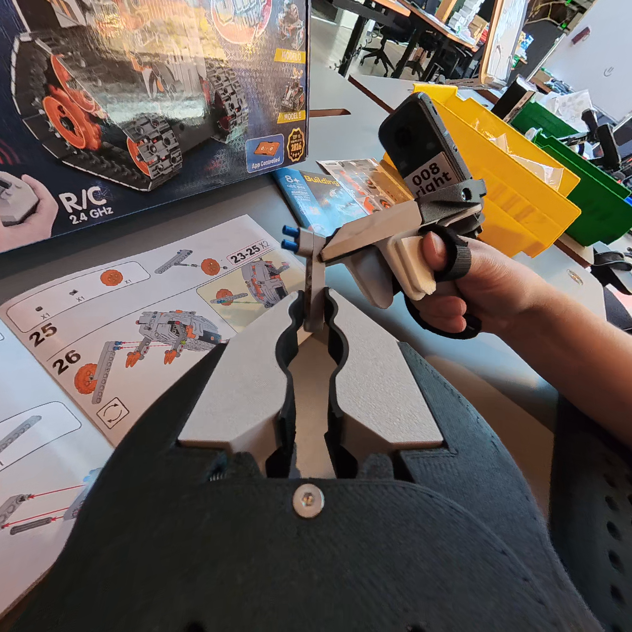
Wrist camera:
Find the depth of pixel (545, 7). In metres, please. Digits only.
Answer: 4.991
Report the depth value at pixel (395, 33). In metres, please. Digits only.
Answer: 3.448
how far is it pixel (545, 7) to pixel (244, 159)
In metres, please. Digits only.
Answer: 8.597
